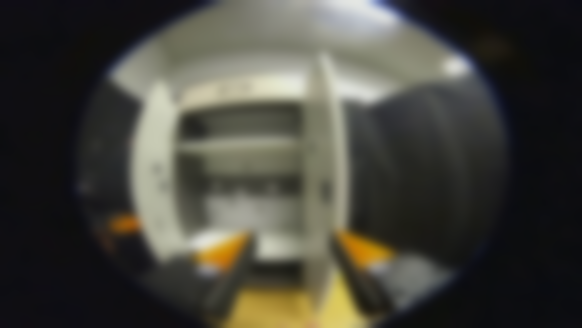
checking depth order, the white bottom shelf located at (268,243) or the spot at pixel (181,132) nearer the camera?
spot at pixel (181,132)
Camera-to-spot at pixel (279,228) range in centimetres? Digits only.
45.7
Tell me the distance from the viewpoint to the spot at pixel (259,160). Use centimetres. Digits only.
45.6
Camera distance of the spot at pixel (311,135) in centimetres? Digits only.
20.7
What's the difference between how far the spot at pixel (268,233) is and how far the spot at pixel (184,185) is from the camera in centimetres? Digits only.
12.2
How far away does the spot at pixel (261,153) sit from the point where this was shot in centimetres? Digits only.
41.6
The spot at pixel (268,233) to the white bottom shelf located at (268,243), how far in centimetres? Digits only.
7.0
